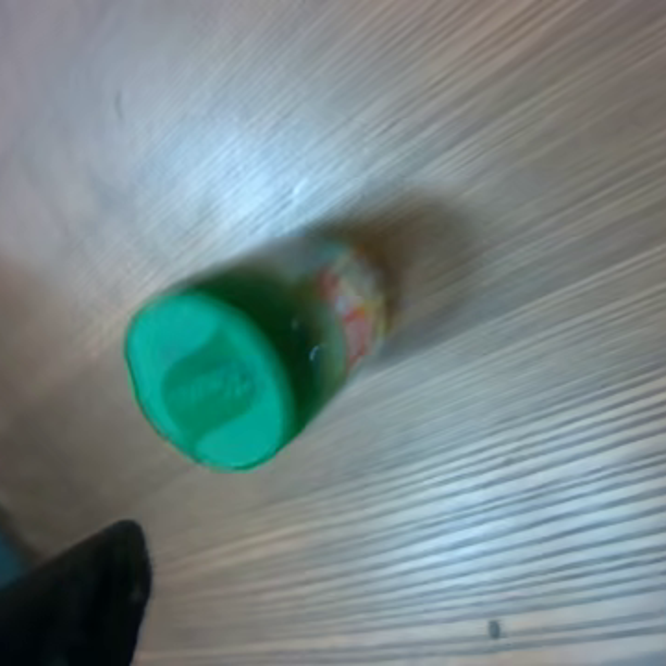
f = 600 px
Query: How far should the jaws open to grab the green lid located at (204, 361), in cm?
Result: around 6.1 centimeters
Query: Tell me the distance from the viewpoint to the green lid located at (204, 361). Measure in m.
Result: around 0.188 meters
